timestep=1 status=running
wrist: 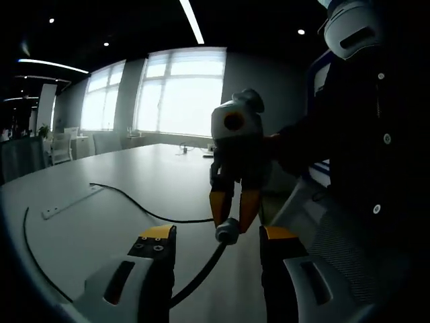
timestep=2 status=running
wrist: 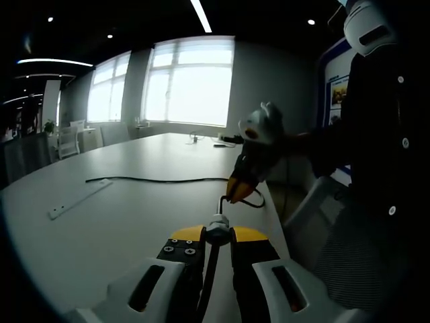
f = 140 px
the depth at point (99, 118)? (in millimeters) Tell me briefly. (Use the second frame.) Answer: Maybe 2901mm.
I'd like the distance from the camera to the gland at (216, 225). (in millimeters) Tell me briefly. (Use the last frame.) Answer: Estimated at 113mm.
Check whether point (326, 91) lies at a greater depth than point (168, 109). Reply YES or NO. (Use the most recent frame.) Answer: NO
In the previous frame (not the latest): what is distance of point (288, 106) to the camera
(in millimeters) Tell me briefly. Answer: That's 2103mm.
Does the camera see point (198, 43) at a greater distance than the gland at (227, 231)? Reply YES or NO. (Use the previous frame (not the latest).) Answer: YES
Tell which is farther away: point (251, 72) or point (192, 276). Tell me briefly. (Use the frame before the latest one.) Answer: Point (251, 72), it's more distant.
